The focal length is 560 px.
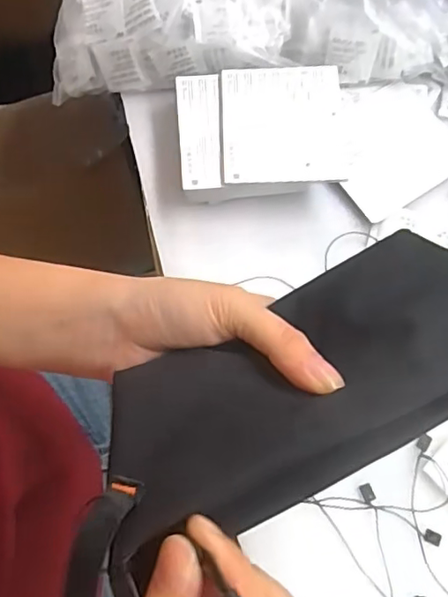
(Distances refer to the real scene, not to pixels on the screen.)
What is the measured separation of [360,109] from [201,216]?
0.16 m

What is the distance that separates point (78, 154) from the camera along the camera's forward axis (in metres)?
0.74

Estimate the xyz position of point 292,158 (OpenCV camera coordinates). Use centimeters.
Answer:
(5.0, -10.3, 40.0)

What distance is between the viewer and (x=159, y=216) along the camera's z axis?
430 mm

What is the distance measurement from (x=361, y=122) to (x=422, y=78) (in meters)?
0.07

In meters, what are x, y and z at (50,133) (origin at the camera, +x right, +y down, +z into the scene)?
(-0.219, -0.211, 0.700)

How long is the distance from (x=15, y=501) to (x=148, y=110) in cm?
30.5

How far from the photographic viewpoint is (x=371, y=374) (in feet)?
0.74

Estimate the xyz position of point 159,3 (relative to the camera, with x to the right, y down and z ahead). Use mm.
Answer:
(-49, -227, 412)

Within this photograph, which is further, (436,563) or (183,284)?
(436,563)

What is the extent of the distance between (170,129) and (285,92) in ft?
0.32

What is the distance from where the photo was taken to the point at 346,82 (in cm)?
44.6

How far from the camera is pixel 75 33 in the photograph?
0.45 m

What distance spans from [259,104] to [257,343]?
244 mm

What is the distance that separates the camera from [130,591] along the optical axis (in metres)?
0.20

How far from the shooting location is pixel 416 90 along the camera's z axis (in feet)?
1.48

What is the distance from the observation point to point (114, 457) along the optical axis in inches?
8.78

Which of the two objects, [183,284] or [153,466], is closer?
[153,466]

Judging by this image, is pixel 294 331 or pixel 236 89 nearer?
pixel 294 331

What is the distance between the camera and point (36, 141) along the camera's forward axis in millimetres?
707

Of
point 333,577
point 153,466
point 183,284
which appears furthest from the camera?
point 333,577

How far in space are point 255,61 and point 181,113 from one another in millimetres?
73

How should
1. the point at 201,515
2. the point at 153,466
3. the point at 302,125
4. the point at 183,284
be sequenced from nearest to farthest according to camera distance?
the point at 201,515, the point at 153,466, the point at 183,284, the point at 302,125
